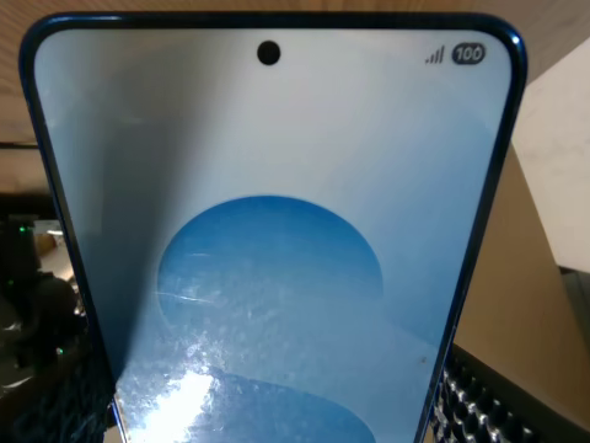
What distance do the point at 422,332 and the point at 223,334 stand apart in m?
0.04

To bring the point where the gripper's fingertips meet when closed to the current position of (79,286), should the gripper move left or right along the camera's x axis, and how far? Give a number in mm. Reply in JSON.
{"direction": "left", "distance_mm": 36}

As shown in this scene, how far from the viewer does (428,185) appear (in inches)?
2.70

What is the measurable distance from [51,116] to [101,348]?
49 mm

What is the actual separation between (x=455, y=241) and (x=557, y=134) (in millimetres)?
817

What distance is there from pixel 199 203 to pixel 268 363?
0.127ft

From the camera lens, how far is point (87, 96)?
0.198ft

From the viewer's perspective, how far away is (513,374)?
0.89m

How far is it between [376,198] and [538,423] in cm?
4.2

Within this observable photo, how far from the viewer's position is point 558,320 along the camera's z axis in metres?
0.88

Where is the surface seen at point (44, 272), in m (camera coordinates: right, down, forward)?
(-0.298, 0.061, 0.455)

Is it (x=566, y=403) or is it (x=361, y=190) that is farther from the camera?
(x=566, y=403)

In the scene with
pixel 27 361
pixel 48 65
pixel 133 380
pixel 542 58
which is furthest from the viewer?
pixel 542 58

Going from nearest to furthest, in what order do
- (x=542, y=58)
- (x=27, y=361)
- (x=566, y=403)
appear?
(x=27, y=361), (x=542, y=58), (x=566, y=403)

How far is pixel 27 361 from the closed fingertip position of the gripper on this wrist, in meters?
0.45

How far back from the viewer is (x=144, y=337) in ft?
0.27

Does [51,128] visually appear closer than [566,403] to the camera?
Yes

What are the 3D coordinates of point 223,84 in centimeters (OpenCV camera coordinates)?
(-1.1, -2.1, 6.0)

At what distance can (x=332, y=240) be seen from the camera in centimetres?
7.2

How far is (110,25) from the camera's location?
5.6 centimetres

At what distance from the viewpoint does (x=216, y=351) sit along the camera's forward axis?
0.08 m

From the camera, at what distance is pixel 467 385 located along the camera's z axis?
79 mm

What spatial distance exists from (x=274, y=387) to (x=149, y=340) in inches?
1.15

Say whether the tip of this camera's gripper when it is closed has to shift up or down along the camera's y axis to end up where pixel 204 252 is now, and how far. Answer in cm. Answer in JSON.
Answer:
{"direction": "up", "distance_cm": 2.8}

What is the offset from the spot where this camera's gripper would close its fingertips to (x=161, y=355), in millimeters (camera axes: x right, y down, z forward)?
(-22, -5, -12)

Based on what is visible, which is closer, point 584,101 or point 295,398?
point 295,398

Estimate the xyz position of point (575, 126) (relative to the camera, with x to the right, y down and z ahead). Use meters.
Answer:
(0.464, -0.158, 0.684)
